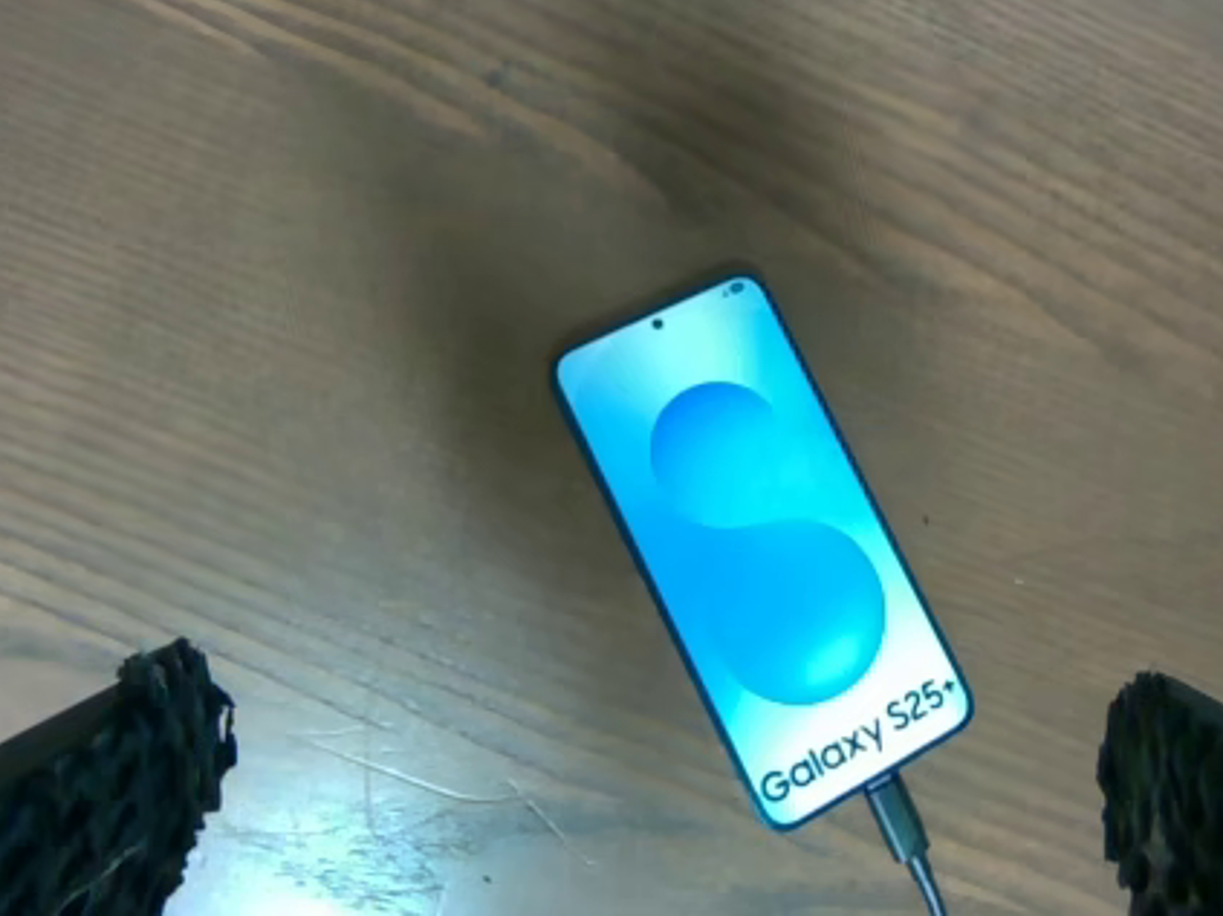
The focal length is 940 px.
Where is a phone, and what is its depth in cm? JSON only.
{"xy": [787, 596], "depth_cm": 28.3}
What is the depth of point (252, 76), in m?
0.295
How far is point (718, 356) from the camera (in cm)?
29.3
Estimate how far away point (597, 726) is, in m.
0.276
